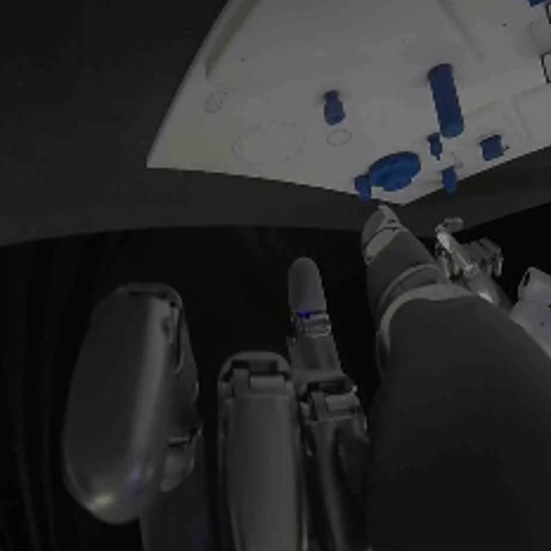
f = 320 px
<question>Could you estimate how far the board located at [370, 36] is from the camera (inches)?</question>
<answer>6 in</answer>
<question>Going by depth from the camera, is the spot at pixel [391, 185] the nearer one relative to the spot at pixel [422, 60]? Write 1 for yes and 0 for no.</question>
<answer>0</answer>
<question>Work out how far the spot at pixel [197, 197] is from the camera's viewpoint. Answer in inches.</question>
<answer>14 in</answer>
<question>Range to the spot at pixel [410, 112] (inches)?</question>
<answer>9 in</answer>
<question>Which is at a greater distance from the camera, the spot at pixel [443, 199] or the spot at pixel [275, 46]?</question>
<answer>the spot at pixel [443, 199]</answer>
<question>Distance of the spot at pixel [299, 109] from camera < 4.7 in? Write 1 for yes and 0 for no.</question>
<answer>0</answer>
